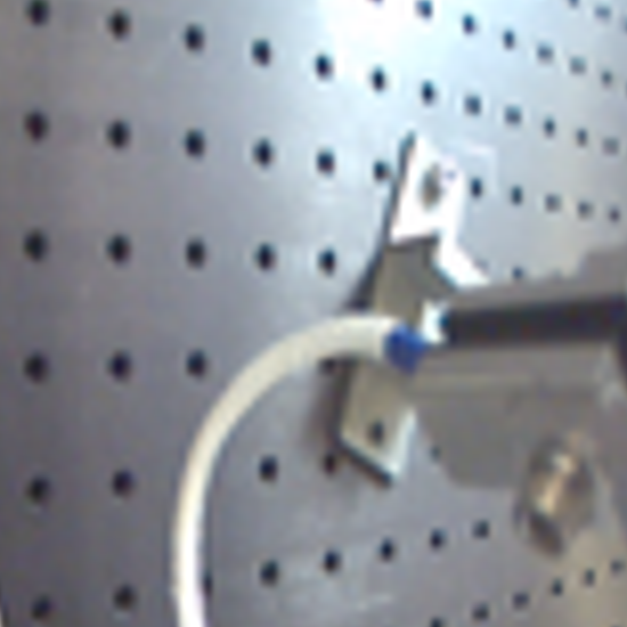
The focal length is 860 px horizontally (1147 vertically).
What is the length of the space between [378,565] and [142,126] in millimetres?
135

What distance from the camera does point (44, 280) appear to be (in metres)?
0.22

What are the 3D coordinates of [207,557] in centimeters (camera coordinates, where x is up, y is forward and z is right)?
(-5.4, 24.6, -3.1)

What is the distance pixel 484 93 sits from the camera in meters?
0.33

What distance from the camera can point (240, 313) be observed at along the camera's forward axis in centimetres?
25.7

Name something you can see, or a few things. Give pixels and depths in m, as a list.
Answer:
- bracket (411, 280): 0.279 m

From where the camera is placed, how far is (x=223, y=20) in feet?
0.84

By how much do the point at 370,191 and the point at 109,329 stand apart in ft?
0.34

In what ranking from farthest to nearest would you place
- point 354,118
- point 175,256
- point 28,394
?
point 354,118, point 175,256, point 28,394

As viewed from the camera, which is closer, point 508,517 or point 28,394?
point 28,394

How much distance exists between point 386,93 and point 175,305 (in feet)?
0.33

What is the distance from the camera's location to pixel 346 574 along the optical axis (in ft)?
0.91

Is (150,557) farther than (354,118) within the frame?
No

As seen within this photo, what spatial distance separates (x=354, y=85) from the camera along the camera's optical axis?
28.8cm

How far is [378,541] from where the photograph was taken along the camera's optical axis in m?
0.29

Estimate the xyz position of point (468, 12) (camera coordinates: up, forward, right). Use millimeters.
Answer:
(89, 327, 61)

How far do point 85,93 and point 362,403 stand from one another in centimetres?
11.5

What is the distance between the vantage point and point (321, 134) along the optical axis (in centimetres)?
27.9
